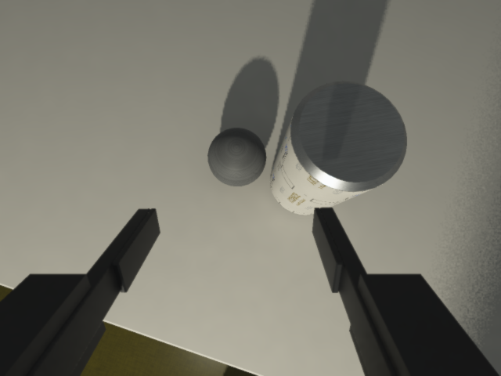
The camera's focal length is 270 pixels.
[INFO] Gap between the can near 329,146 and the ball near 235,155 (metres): 0.007
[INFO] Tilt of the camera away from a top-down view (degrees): 12
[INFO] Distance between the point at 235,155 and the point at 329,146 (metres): 0.090
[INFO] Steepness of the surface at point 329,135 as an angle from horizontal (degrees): 0
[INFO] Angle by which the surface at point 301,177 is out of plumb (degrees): 0
